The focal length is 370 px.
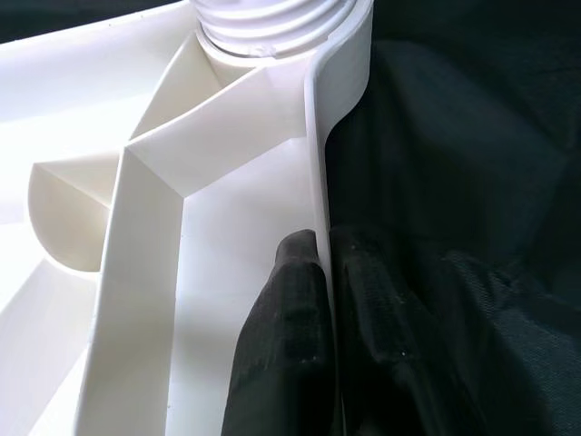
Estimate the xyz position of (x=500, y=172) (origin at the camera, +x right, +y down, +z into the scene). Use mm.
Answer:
(69, -15, 122)

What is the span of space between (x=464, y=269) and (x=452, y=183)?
0.100 feet

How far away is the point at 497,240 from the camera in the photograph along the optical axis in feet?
0.371

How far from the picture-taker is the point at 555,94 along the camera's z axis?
0.426ft

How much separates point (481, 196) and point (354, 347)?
84 mm

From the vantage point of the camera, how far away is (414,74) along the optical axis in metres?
0.147

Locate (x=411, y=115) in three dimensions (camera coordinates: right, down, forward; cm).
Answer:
(4.5, -3.9, 14.0)

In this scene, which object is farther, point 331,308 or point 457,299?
point 457,299

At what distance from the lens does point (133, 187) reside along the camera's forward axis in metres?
0.127

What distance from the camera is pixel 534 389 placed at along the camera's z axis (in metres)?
0.095

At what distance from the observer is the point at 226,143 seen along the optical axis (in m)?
0.141

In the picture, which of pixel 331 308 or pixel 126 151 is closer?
pixel 331 308

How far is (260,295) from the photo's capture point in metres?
0.070

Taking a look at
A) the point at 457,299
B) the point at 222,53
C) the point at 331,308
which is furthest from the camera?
the point at 222,53

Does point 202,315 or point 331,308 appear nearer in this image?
point 331,308

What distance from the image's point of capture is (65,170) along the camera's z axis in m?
0.147

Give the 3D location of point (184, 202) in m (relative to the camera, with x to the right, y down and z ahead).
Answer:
(-0.045, -0.006, 0.153)

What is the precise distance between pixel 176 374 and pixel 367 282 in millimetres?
80

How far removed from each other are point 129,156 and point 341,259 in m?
0.090

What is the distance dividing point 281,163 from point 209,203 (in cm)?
3.3

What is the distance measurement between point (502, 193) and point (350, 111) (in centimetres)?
6.2

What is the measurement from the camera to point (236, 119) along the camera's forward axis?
133 millimetres

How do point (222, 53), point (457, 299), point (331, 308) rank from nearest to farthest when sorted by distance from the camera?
1. point (331, 308)
2. point (457, 299)
3. point (222, 53)
